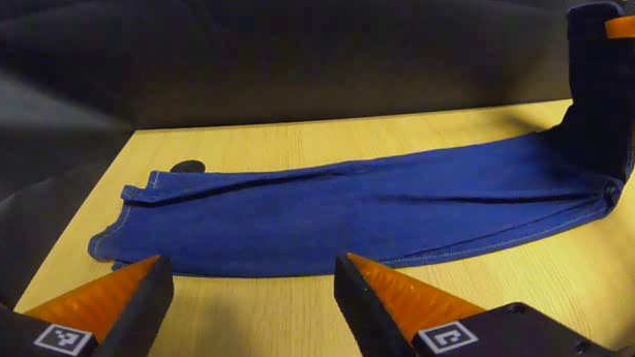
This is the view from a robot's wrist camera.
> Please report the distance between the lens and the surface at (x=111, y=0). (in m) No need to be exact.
0.29
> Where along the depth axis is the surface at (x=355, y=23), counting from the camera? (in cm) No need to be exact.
38
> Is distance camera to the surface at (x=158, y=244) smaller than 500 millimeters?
yes
